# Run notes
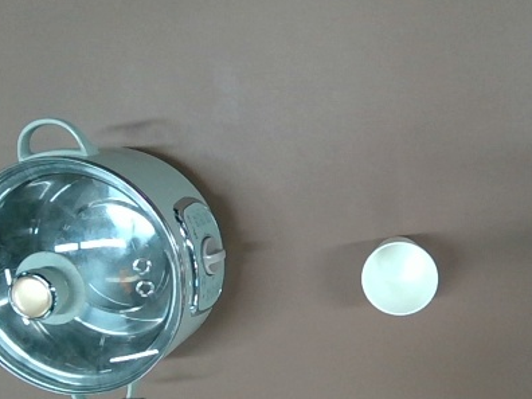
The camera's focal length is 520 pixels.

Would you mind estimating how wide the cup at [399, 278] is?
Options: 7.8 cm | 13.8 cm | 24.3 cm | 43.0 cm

7.8 cm

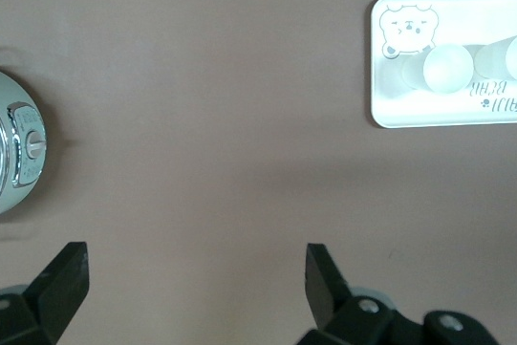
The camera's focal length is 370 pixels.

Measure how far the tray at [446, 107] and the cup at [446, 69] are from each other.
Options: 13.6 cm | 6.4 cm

13.6 cm

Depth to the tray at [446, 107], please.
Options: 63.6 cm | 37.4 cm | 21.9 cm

63.6 cm

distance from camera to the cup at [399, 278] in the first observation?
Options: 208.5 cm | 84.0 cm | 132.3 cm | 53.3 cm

53.3 cm

